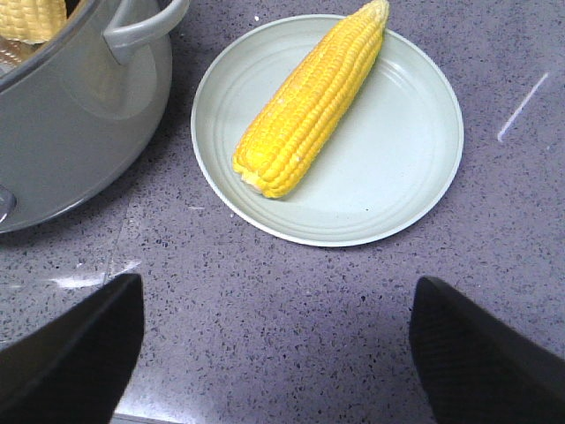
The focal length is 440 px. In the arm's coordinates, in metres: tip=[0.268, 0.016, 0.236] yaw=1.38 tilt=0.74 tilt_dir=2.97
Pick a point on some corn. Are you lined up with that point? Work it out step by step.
Corn: pixel (279, 146)
Going straight down, the gripper lands at: (281, 343)
Gap right in the image: about -0.003 m
Gap up in the image: about 0.121 m
Image right, in the arm's axes = (cos(yaw), sin(yaw)) = (cos(1.38), sin(1.38)) = (0.190, 0.982)
Image up, in the arm's axes = (-sin(yaw), cos(yaw)) = (-0.982, 0.190)
Move = gap right * image right + gap up * image up = -0.003 * (0.190, 0.982) + 0.121 * (-0.982, 0.190) = (-0.119, 0.020) m
Goal = tip + move = (0.268, 0.016) + (-0.119, 0.020) = (0.149, 0.036) m
Length of the move = sqrt((-0.119)^2 + 0.020^2) = 0.121 m
Lined up (within 0.02 m)? 0.121 >= 0.02, so no
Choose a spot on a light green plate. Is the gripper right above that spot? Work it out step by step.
Light green plate: pixel (387, 165)
Going straight down, the gripper lands at: (281, 343)
Gap right in the image: about 0.076 m
Gap up in the image: about 0.127 m
Image right, in the arm's axes = (cos(yaw), sin(yaw)) = (cos(1.38), sin(1.38)) = (0.190, 0.982)
Image up, in the arm's axes = (-sin(yaw), cos(yaw)) = (-0.982, 0.190)
Move = gap right * image right + gap up * image up = 0.076 * (0.190, 0.982) + 0.127 * (-0.982, 0.190) = (-0.110, 0.099) m
Goal = tip + move = (0.268, 0.016) + (-0.110, 0.099) = (0.158, 0.115) m
Length of the move = sqrt((-0.110)^2 + 0.099^2) = 0.148 m
Lined up (within 0.02 m)? 0.148 >= 0.02, so no
